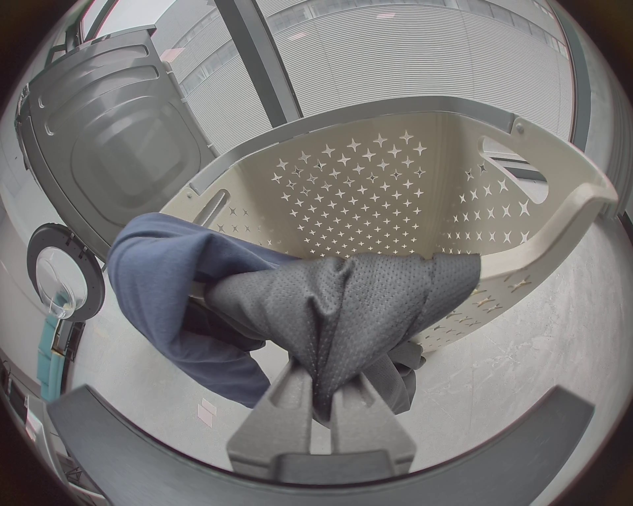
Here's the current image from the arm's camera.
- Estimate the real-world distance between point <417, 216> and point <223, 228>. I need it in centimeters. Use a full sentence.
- Measured point to point, point <417, 216> and point <223, 228> are 33.5 centimeters apart.
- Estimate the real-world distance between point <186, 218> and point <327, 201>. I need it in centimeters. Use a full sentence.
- Measured point to point, point <186, 218> and point <327, 201> are 22.8 centimeters apart.
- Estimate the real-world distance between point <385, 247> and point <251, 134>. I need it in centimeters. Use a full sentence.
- Measured point to point, point <385, 247> and point <251, 134> are 76.3 centimeters apart.
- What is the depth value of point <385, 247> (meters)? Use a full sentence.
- The distance from the camera to point <385, 247> is 0.372 meters.
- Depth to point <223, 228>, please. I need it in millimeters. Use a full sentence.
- In camera coordinates, point <223, 228> has a depth of 237 millimeters.
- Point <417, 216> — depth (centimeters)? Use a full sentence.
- The z-distance from the camera to point <417, 216> is 29.0 centimeters.
